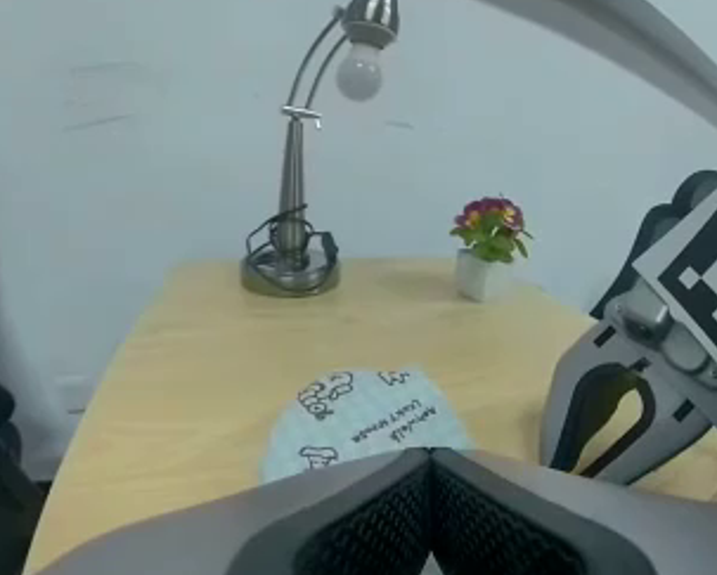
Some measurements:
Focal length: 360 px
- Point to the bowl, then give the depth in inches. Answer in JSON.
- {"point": null, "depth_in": null}
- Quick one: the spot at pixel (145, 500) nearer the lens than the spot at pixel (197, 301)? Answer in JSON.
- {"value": true}
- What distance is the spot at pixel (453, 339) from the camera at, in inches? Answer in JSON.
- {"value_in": 15.9}
